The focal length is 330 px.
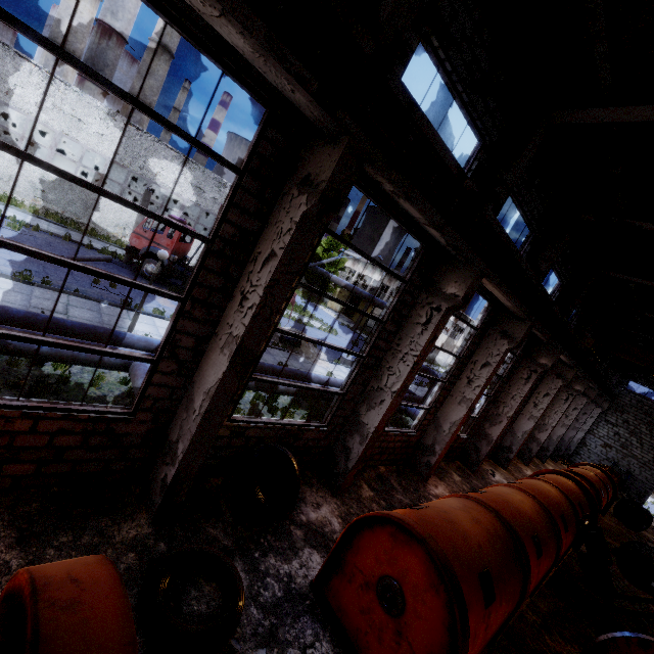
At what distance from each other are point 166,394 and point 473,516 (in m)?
5.86

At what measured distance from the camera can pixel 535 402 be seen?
683 inches

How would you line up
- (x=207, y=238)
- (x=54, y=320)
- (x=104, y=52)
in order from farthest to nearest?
(x=104, y=52), (x=54, y=320), (x=207, y=238)

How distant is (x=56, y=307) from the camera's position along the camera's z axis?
1098 centimetres

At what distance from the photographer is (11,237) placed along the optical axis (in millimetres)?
14820

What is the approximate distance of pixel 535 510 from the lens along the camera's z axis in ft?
26.1

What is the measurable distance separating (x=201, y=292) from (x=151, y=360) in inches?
50.9

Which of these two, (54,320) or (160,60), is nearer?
(54,320)

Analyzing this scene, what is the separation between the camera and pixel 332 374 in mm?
19797

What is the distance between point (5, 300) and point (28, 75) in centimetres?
1748

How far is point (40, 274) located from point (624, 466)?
41246mm

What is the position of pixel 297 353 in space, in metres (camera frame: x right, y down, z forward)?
(-1.79, 1.60, 20.14)

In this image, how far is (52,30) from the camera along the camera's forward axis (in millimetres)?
30750

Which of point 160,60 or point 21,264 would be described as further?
point 160,60

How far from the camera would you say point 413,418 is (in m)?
16.6

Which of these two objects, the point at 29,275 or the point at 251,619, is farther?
the point at 29,275

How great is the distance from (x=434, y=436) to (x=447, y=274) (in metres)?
6.41

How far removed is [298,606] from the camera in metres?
5.31

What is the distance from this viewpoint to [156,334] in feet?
41.8

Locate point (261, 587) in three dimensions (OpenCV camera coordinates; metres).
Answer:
(-1.08, 4.25, 5.34)

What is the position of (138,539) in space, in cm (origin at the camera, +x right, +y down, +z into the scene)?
(-287, 323, 498)

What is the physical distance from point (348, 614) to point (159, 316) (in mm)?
13179

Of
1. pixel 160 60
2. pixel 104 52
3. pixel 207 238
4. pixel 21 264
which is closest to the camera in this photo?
pixel 207 238
